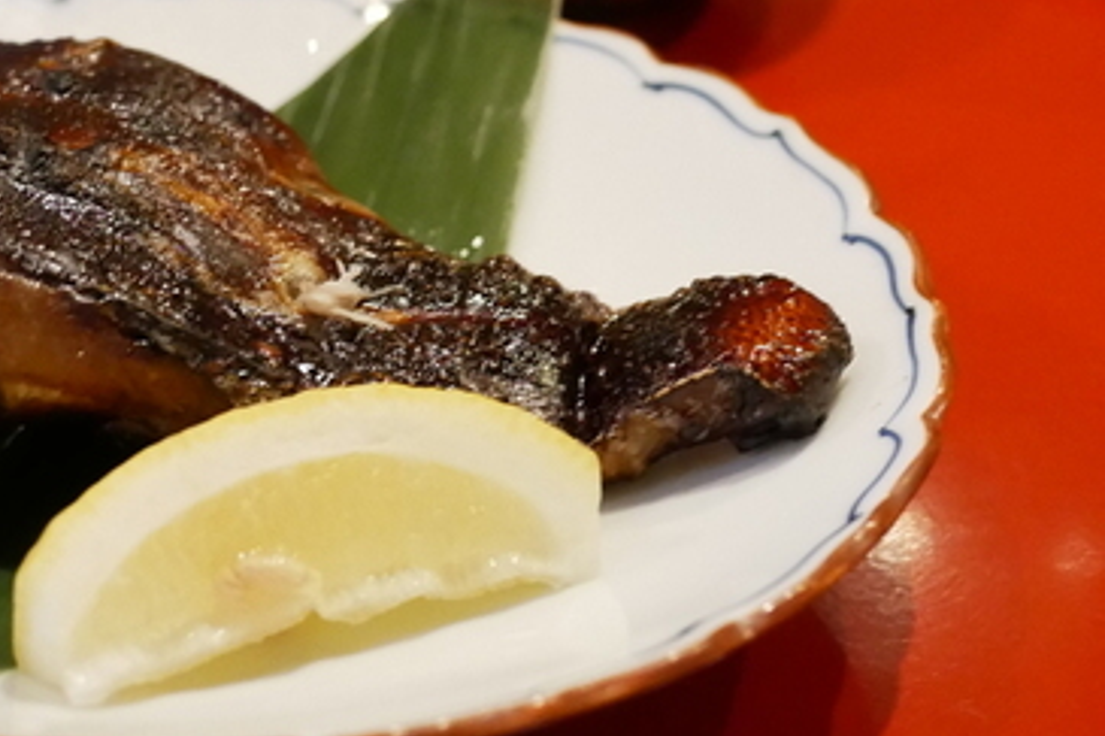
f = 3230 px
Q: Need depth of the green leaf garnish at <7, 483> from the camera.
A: Close to 14.7 in.
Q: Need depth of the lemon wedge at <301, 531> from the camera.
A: Close to 13.4 in.
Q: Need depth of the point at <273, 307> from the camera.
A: Close to 14.7 in.
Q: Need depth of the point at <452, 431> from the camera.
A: Close to 13.6 in.
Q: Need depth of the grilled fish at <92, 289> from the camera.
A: Close to 14.3 in.
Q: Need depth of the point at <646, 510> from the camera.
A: Close to 14.3 in.
